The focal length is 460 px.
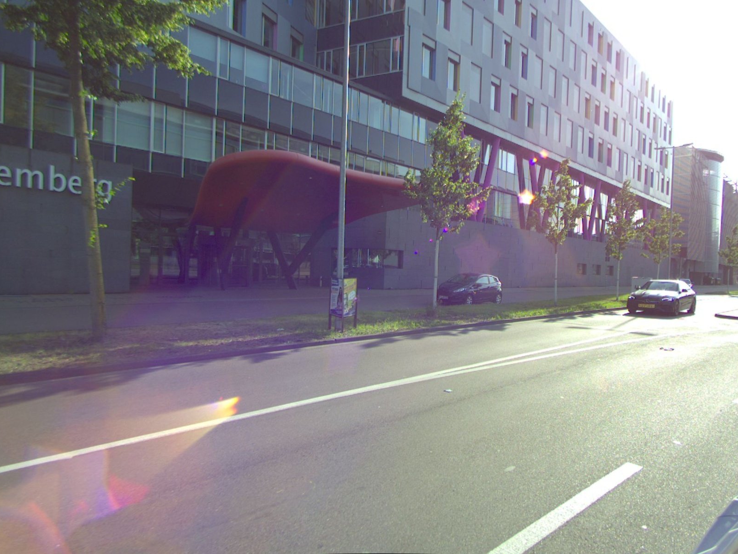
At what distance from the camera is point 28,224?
16.2 metres

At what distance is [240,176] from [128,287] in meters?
7.34

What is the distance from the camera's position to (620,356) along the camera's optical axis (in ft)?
27.1

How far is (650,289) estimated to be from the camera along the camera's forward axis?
752 inches

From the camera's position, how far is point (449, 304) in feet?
59.6

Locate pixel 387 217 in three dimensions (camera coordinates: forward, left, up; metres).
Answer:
(27.91, -1.16, 3.49)

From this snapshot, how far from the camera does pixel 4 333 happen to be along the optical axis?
8.87 metres

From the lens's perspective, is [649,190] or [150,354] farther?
[649,190]

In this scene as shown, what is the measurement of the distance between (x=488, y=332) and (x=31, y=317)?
11238 mm

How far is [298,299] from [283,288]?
218 inches

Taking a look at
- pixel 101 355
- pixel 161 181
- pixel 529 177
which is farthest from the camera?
pixel 529 177

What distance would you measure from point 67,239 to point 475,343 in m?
15.4

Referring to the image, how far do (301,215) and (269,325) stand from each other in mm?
13132

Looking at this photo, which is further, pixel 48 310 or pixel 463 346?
pixel 48 310

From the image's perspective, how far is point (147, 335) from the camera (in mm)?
8860

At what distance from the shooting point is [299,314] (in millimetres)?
13029

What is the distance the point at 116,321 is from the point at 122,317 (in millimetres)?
514

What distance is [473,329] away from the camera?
1171cm

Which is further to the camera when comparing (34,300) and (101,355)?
(34,300)

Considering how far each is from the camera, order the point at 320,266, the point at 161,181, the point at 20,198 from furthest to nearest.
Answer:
1. the point at 320,266
2. the point at 161,181
3. the point at 20,198

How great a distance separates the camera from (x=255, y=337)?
941 cm

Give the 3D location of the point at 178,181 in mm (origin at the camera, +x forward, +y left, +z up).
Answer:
(20776, 8543, 4140)

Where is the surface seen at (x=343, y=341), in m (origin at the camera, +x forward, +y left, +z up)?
(9.50, 0.53, -1.28)
